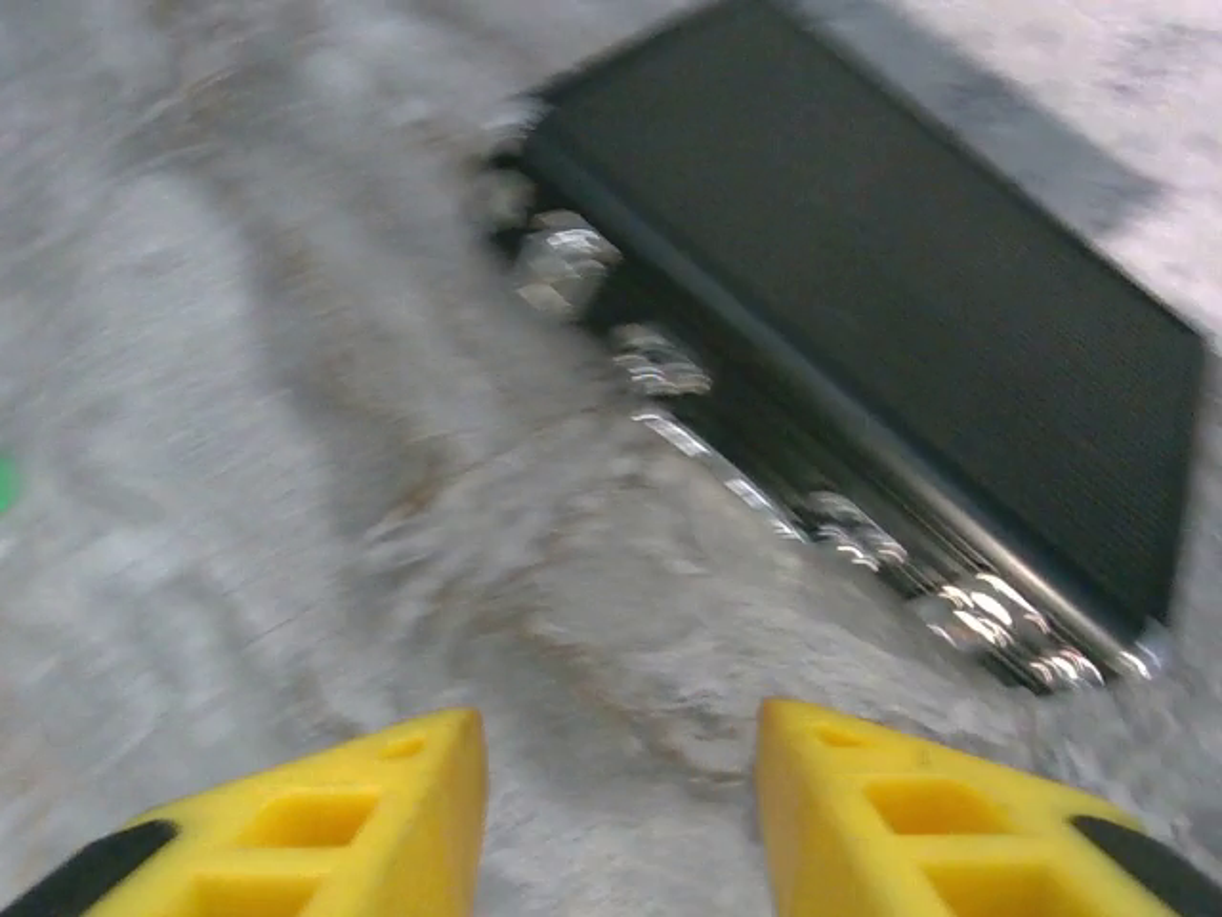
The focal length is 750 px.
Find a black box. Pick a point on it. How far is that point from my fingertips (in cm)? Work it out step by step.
Where the fingertips would meet: at (622, 741), depth ≈ 9.3 cm
Black box: at (898, 363), depth ≈ 26.5 cm
Forward = object depth - fingertip depth = 26.5 - 9.3 = 17.2 cm
Right of the fingertips ≈ 10.0 cm
Down from the fingertips ≈ -6.9 cm
Total distance = √(forward² + right² + down²) = √(17.2² + 10.0² + (-6.9)²) = 21.1 cm
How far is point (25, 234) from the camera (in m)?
0.251
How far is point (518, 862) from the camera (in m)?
0.215
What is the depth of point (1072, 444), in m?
0.277
